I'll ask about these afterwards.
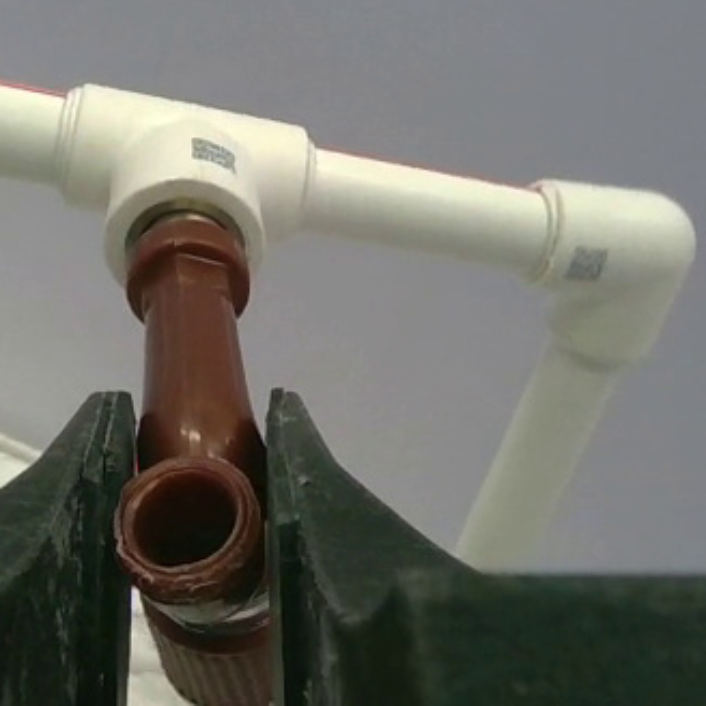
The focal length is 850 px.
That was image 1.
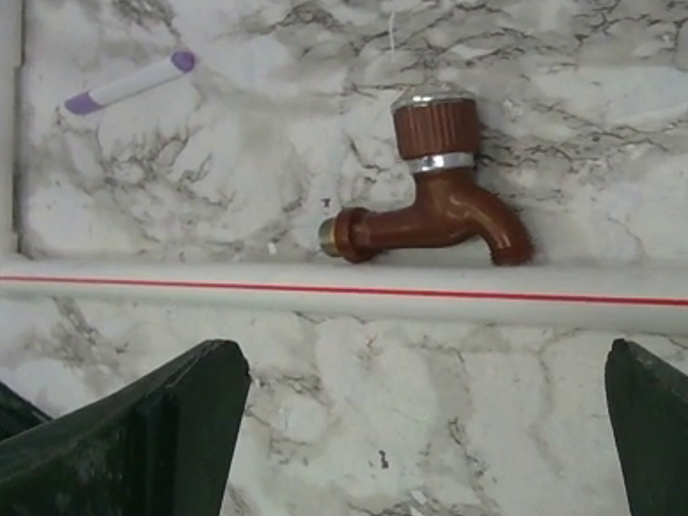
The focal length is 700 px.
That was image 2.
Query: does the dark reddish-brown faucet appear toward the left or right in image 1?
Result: left
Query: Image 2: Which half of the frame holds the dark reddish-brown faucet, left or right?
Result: right
